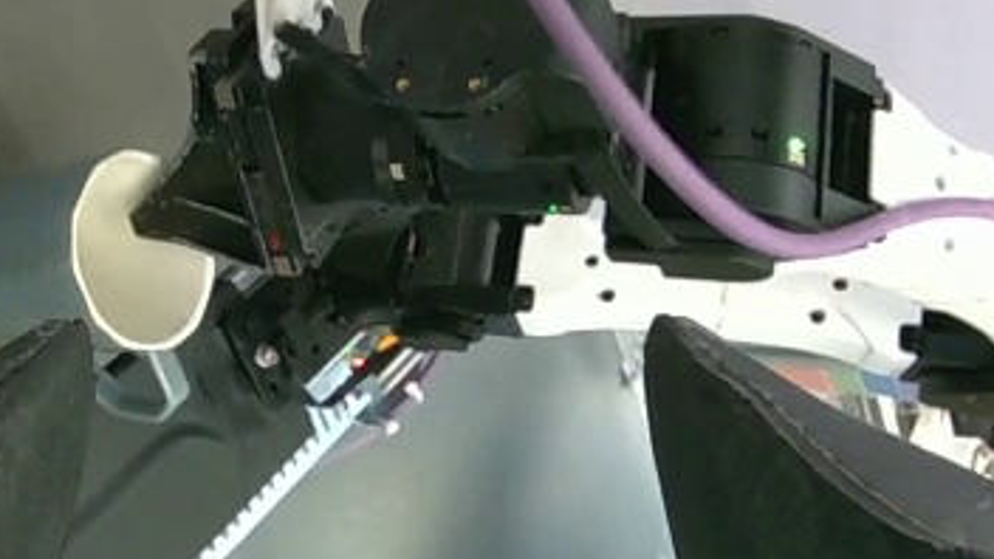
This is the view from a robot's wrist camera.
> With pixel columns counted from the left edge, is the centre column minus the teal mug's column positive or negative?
positive
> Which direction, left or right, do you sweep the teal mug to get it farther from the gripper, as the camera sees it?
left
